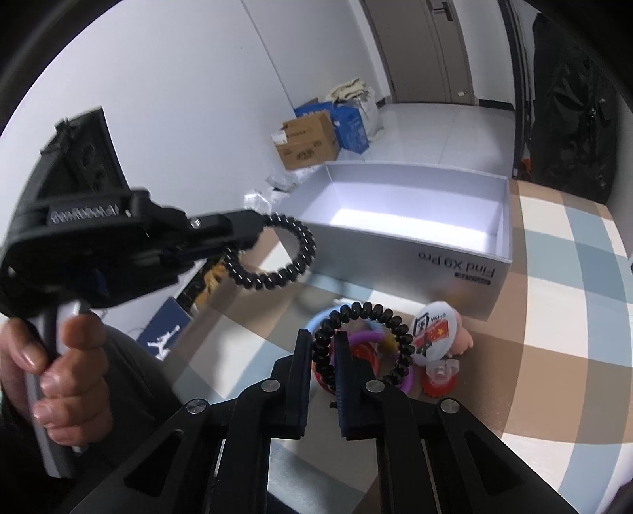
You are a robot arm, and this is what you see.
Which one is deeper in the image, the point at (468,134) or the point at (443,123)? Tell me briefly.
The point at (443,123) is the more distant one.

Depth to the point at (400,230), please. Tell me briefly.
The depth is 226mm.

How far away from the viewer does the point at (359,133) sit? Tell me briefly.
1206mm or so.

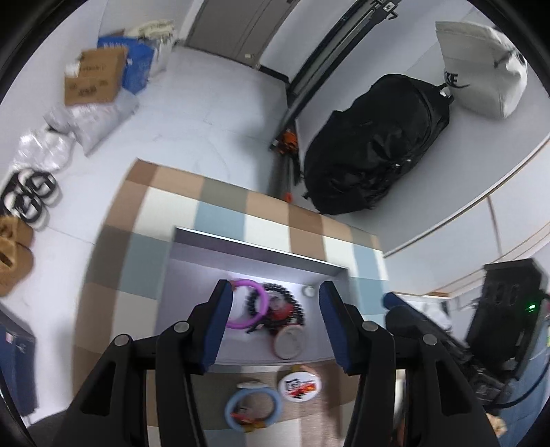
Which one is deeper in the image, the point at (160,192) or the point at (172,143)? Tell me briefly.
The point at (172,143) is the more distant one.

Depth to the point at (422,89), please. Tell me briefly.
The depth is 304mm.

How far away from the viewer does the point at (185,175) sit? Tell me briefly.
247mm or so.

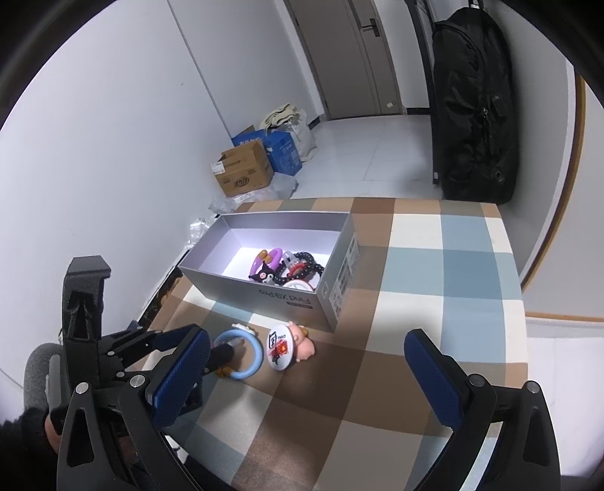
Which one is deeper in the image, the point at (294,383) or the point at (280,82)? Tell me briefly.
The point at (280,82) is the more distant one.

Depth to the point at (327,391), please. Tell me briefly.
The depth is 167mm.

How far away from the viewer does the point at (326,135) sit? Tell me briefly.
1852mm or so.

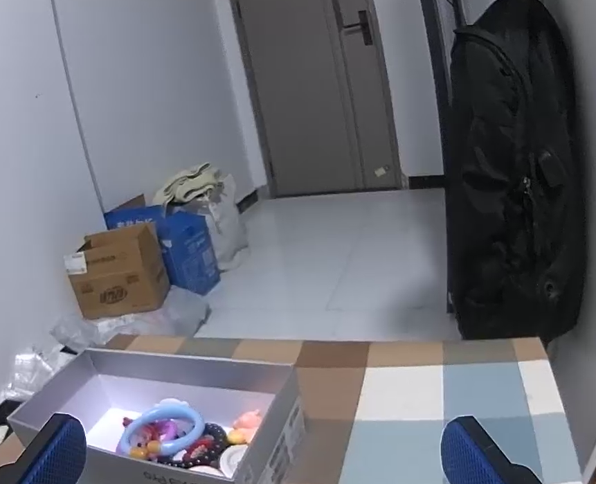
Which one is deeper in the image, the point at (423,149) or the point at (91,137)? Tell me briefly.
The point at (423,149) is the more distant one.

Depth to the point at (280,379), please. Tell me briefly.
The depth is 257mm.

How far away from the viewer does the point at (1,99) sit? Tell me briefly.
959mm or so.

